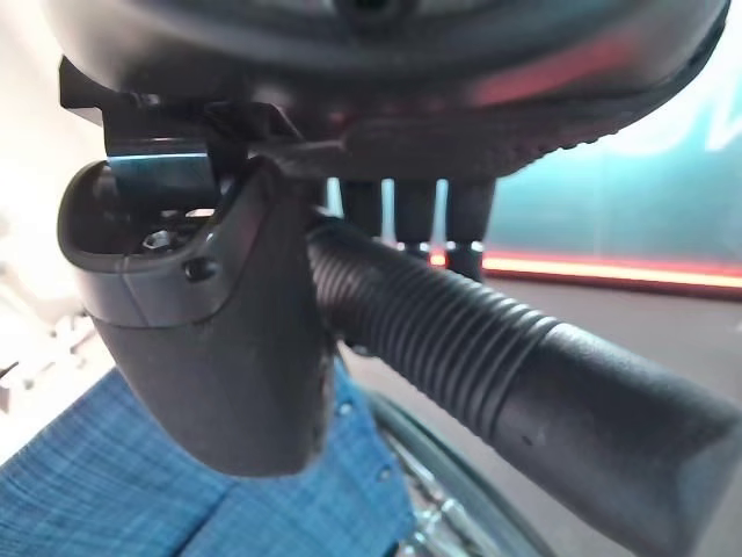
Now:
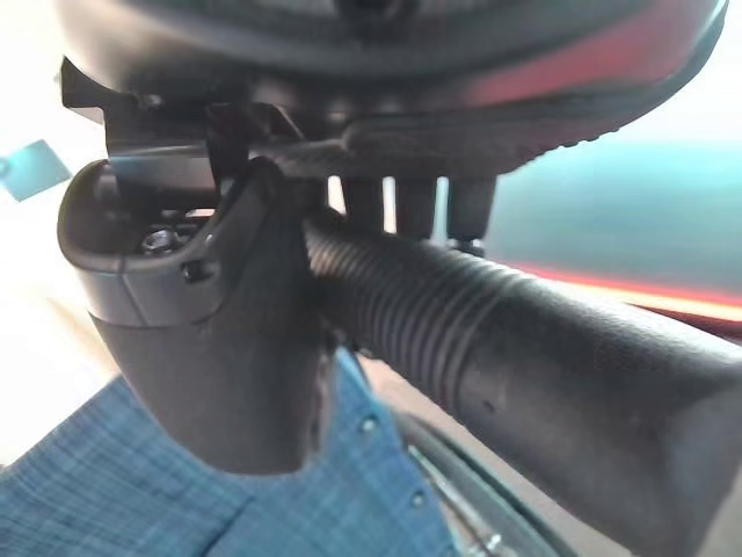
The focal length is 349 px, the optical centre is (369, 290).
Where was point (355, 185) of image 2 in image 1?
on the gripper
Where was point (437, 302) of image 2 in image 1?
moved
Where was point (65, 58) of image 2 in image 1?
on the gripper
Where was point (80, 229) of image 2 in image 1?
on the gripper
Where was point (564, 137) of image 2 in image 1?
on the gripper
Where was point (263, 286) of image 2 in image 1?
on the gripper
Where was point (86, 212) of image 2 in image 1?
on the gripper
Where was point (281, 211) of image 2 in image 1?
on the gripper
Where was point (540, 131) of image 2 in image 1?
on the gripper
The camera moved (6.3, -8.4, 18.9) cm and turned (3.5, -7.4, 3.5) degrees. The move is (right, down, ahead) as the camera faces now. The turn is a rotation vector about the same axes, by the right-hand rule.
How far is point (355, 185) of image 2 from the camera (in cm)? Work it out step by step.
Same point in image 1: it moves with the camera, so can't triangulate
Depth ≈ 10.5 cm
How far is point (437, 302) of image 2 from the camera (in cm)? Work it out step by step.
Same point in image 1: it moved, so can't triangulate
Depth ≈ 7.3 cm
